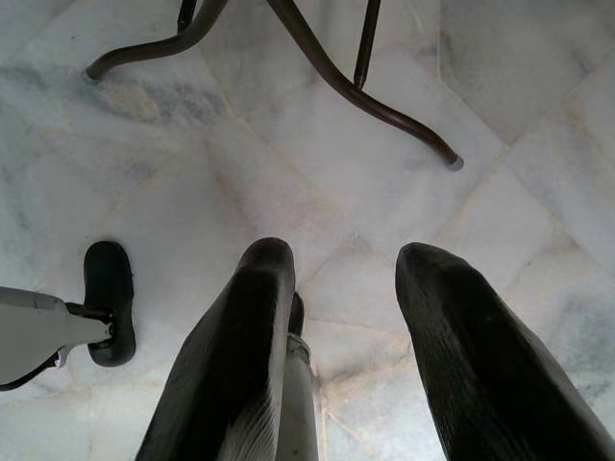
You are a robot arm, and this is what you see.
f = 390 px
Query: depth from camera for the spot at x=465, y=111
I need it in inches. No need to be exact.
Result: The camera is 27 inches from the spot at x=465, y=111.
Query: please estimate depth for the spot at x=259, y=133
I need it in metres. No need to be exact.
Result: The depth is 0.66 metres.
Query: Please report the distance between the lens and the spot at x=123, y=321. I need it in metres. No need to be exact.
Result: Close to 0.61 metres.
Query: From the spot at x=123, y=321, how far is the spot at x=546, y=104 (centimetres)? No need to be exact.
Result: Looks like 82 centimetres.
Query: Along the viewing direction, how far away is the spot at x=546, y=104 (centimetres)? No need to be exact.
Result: Approximately 69 centimetres.
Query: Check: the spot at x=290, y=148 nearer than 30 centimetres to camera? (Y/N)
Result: N
